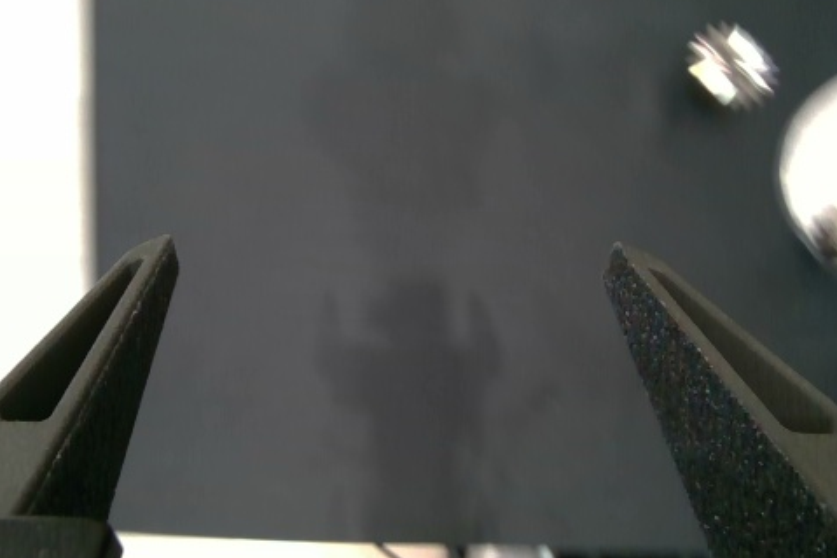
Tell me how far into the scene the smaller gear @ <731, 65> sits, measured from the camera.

36.4 centimeters or so.

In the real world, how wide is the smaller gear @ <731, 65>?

4.3 centimeters, roughly.

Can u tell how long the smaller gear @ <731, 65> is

Somewhere around 6.1 centimeters.

